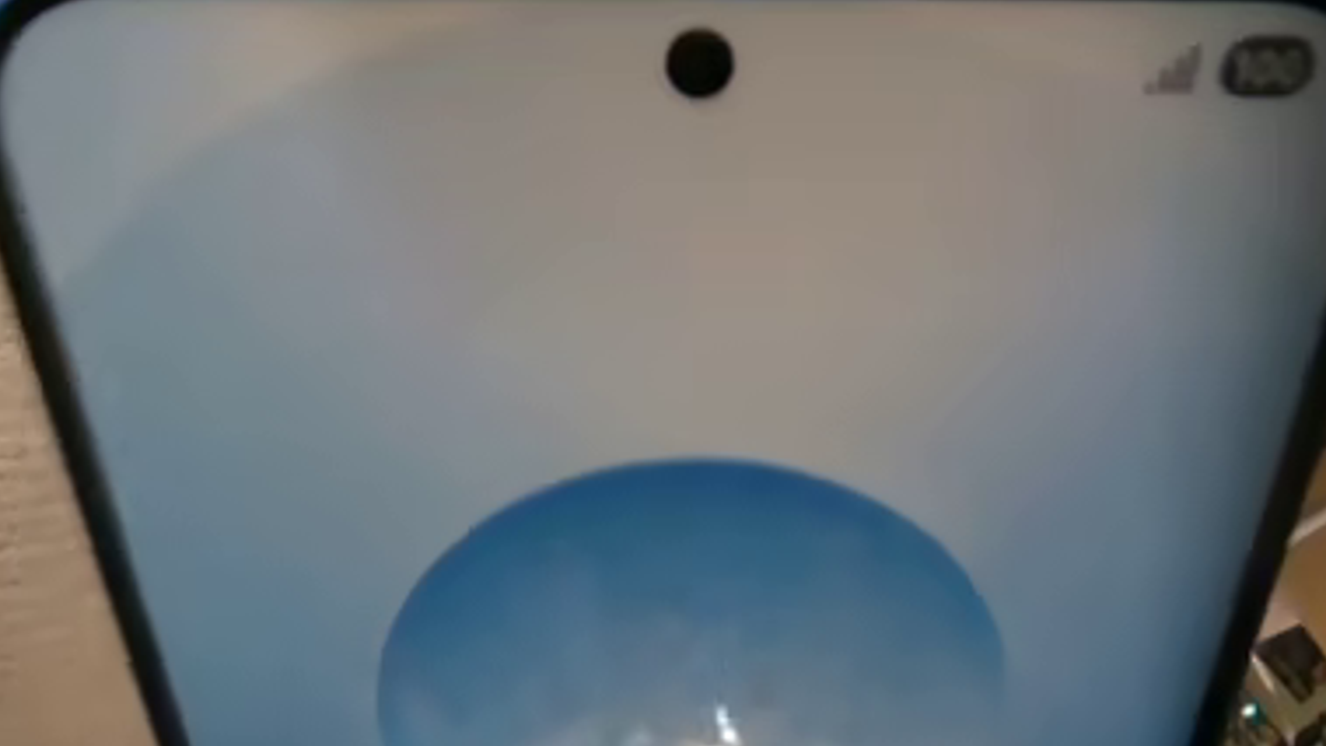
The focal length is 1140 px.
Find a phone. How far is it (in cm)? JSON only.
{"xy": [687, 327], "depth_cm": 6.5}
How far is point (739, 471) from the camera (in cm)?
7.0
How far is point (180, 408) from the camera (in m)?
0.066
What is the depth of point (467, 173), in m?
0.061
